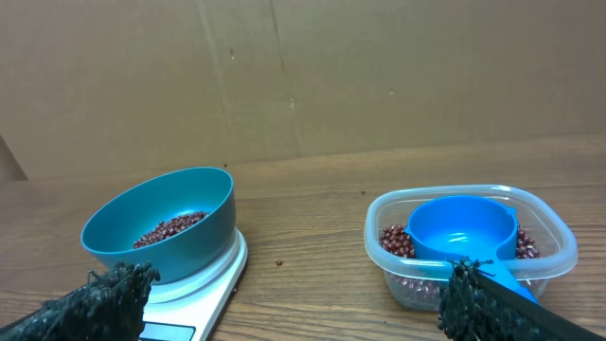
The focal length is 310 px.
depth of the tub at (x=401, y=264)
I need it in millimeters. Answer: approx. 242 millimeters
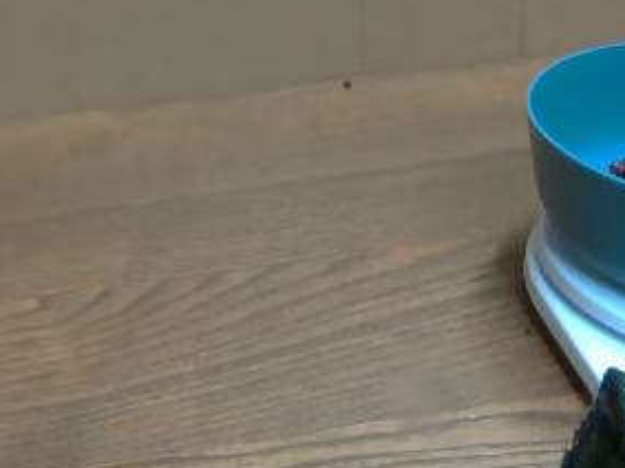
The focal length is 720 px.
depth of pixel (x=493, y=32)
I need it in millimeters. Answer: approx. 632 millimeters
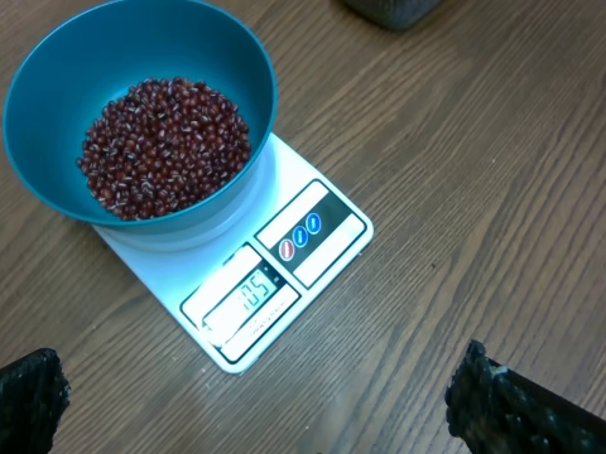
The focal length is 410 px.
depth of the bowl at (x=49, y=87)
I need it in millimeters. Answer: approx. 262 millimeters
